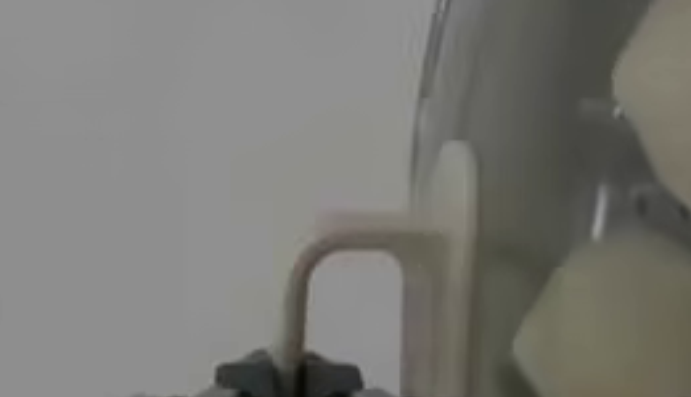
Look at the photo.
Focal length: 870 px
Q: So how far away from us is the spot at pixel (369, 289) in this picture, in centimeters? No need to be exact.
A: The depth is 58 centimeters.
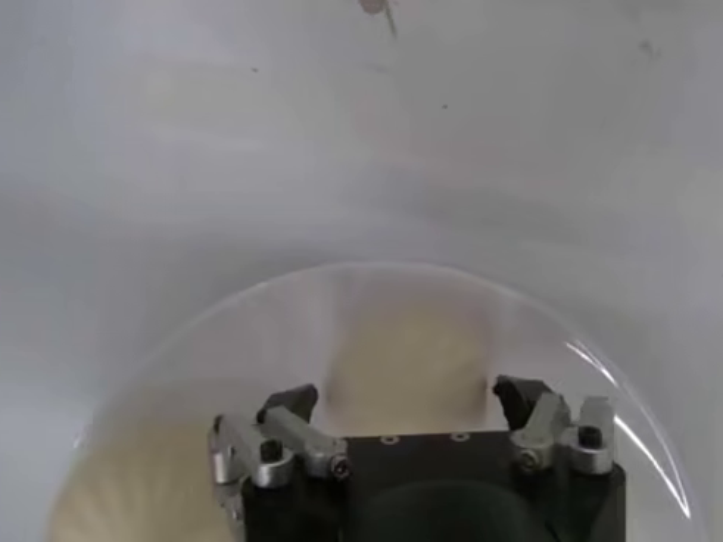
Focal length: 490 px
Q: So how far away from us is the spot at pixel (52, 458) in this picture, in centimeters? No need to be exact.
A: The depth is 24 centimeters.
